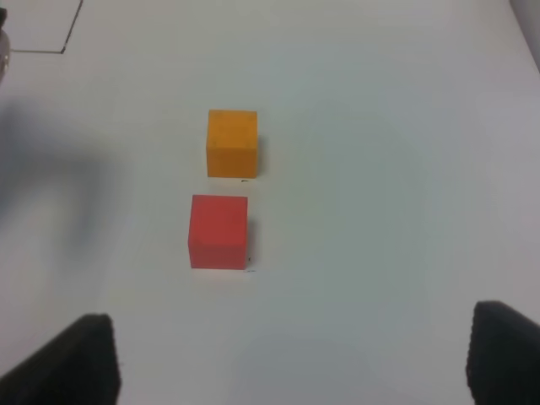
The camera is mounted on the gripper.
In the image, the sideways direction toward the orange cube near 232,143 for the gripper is left.
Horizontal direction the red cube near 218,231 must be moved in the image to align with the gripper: right.
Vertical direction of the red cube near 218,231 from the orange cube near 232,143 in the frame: down
